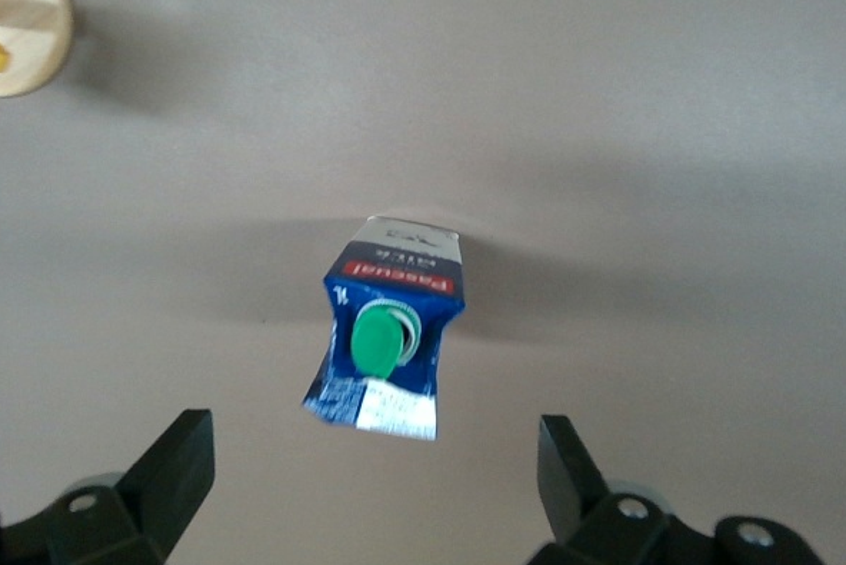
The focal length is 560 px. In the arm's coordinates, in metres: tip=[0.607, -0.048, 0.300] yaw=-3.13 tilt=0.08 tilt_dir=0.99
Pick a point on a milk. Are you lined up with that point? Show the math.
Milk: at (386, 328)
Going straight down, the gripper lands at: (398, 339)
Error right in the picture ≈ -0.005 m
Error up in the picture ≈ 0.005 m
Picture right, in the arm's axes = (cos(yaw), sin(yaw)) = (cos(-3.13), sin(-3.13)) = (-1.000, -0.012)
Picture up, in the arm's axes = (-sin(yaw), cos(yaw)) = (0.012, -1.000)
Move = error right × picture right + error up × picture up = -0.005 × (-1.000, -0.012) + 0.005 × (0.012, -1.000) = (0.005, -0.005) m
New position = tip + move = (0.607, -0.048) + (0.005, -0.005) = (0.612, -0.053) m
Length of the move = √(0.005² + (-0.005)²) = 0.007 m
Lined up (within 0.02 m)? 0.007 < 0.02, so yes
